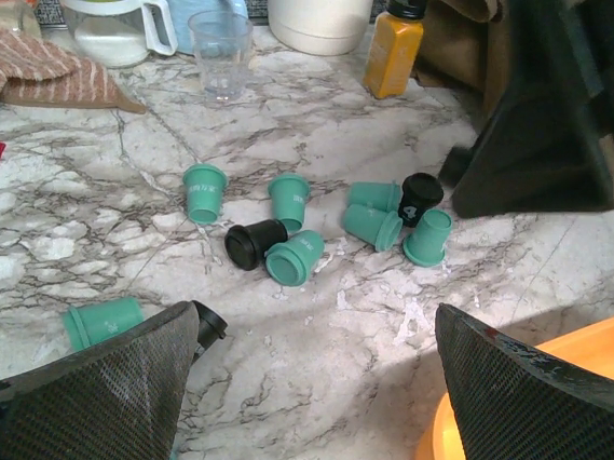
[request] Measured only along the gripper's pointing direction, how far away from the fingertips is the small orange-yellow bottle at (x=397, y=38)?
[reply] Approx. 0.385 meters.
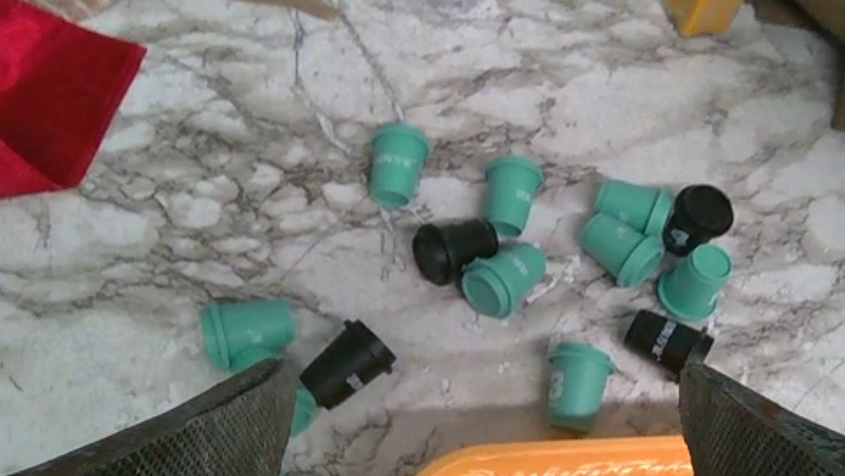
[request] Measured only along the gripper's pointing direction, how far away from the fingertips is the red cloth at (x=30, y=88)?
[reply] Approx. 0.280 meters.
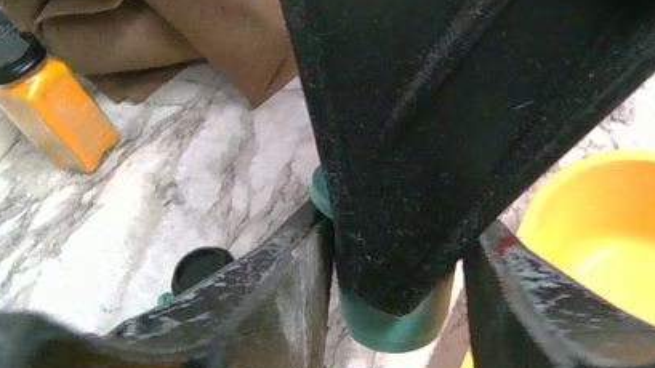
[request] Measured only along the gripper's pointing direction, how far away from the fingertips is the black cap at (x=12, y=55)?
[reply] Approx. 0.226 meters.
